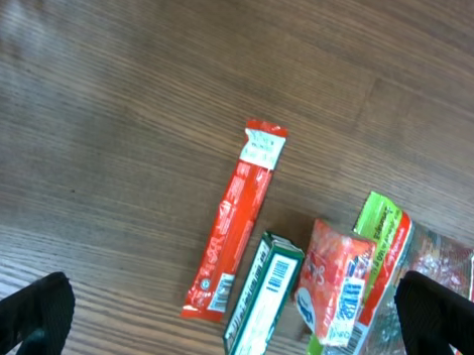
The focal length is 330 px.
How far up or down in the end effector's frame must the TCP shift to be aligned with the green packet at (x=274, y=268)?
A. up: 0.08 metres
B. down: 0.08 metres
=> B
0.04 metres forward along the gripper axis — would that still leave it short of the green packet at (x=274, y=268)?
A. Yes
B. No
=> A
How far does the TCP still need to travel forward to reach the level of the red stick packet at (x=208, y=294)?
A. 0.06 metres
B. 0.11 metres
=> B
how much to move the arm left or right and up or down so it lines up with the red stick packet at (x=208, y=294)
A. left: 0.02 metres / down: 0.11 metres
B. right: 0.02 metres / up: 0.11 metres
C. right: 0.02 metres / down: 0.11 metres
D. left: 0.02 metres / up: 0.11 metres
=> A
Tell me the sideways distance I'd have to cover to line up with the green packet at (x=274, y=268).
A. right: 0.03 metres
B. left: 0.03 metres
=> A
